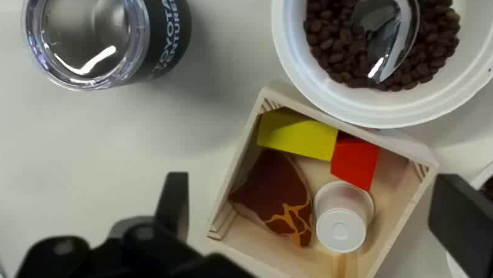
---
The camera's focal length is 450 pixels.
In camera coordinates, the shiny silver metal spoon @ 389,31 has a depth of 0.33 meters.
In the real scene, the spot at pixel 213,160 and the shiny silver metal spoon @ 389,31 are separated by 0.19 meters, point to point.
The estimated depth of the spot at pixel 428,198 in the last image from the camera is 0.39 meters.
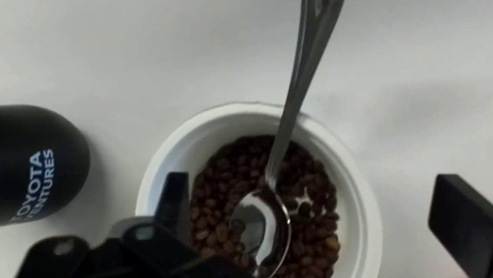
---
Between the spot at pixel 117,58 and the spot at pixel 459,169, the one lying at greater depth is the spot at pixel 117,58.
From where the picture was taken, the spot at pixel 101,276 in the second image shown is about 0.11 meters away.
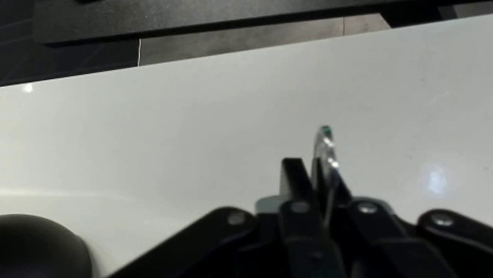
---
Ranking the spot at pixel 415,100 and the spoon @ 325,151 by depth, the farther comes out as the spot at pixel 415,100.
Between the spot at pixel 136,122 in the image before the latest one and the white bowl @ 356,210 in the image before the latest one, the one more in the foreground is the white bowl @ 356,210 in the image before the latest one.
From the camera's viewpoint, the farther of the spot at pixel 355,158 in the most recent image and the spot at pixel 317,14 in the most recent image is the spot at pixel 317,14 in the most recent image.
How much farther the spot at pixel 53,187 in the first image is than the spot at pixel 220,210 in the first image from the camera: 0.09 meters.
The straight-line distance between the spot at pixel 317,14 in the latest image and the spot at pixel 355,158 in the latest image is 0.11 meters.
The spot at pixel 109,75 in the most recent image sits 0.33 meters from the camera.
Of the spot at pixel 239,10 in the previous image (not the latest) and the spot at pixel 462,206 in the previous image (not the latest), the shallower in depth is the spot at pixel 462,206 in the previous image (not the latest).
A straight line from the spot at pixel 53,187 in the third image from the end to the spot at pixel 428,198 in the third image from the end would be 0.36 meters long.
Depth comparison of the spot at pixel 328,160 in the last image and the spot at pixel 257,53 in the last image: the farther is the spot at pixel 257,53 in the last image.
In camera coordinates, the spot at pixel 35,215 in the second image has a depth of 0.32 meters.
